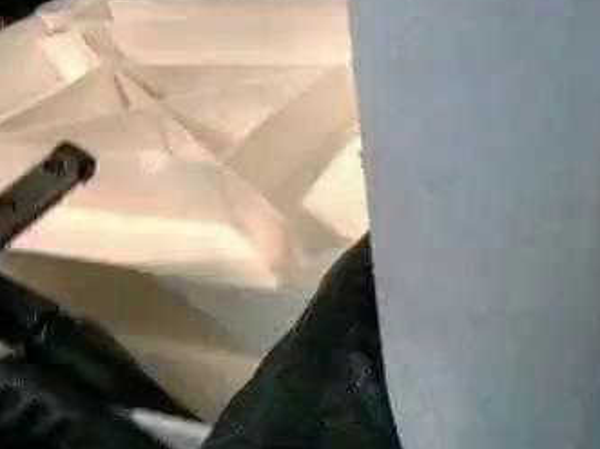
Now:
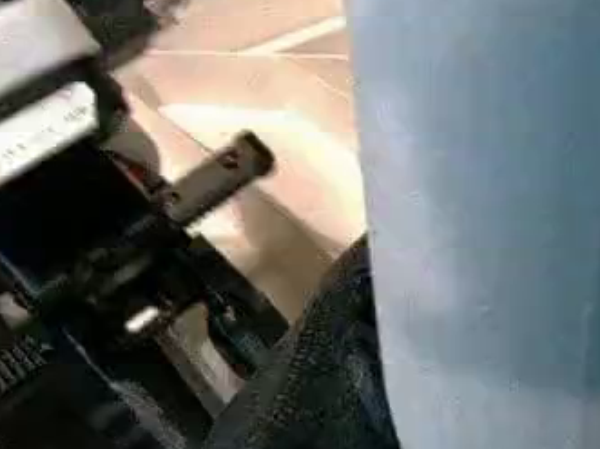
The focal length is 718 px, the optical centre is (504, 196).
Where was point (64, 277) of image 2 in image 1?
out of view
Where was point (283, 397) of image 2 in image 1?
on the gripper
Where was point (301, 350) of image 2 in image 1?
on the gripper
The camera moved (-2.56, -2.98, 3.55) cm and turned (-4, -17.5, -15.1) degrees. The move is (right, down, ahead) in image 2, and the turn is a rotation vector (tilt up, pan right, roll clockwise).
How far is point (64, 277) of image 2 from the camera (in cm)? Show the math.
Same point in image 1: out of view, so can't triangulate
Depth by eye ≈ 19.1 cm
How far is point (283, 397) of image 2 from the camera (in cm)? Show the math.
Same point in image 1: it moves with the camera, so can't triangulate
Depth by eye ≈ 6.8 cm
